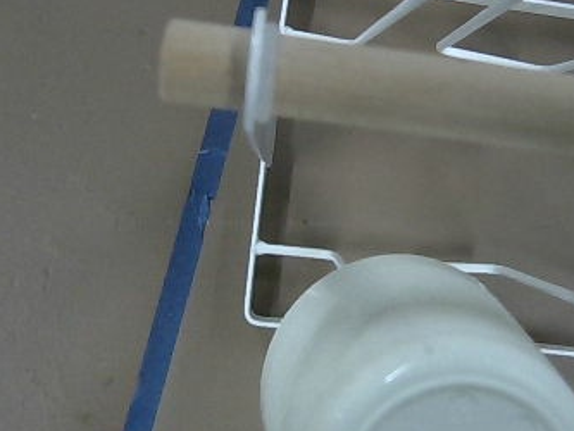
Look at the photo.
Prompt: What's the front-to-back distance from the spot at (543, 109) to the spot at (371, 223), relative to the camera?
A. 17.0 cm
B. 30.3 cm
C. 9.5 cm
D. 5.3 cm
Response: A. 17.0 cm

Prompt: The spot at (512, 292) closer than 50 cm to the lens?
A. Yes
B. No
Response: A. Yes

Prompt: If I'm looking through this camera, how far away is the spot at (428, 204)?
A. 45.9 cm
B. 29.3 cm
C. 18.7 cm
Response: B. 29.3 cm

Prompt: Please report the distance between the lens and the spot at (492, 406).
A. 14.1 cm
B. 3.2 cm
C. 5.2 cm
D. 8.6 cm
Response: A. 14.1 cm

